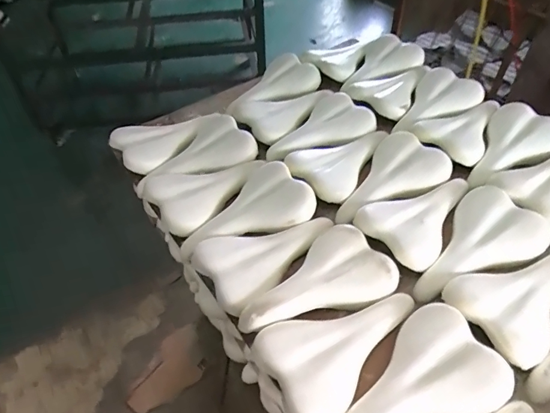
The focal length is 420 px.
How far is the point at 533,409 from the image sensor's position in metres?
0.568

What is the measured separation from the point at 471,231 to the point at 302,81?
58.8 centimetres

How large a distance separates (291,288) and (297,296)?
0.74 inches

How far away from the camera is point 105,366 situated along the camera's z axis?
1481 mm

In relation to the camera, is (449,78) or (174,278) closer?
(449,78)

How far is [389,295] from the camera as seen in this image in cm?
67.5

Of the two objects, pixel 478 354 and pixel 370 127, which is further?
pixel 370 127

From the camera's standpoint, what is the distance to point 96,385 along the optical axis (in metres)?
1.450

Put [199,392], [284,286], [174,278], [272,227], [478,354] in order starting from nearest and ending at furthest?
1. [478,354]
2. [284,286]
3. [272,227]
4. [199,392]
5. [174,278]

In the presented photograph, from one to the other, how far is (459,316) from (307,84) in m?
0.713

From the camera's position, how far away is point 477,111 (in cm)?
98.6

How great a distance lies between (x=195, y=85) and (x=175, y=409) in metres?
1.759

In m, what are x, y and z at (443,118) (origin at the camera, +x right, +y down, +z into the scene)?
(0.384, -0.200, 0.967)

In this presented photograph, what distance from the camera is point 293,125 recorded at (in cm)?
97.3

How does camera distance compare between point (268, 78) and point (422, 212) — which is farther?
point (268, 78)

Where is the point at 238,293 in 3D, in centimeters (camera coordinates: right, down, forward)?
(-5.6, 13.6, 66.0)

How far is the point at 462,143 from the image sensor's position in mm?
906

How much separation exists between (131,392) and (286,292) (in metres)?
1.062

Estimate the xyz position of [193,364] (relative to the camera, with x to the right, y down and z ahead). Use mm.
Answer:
(-286, 556, 1491)

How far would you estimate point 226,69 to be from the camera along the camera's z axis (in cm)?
280.7

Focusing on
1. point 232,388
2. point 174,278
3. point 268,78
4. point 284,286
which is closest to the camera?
point 284,286

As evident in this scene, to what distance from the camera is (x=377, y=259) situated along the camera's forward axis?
27.12 inches

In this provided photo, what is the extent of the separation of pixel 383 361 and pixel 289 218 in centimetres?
28.3
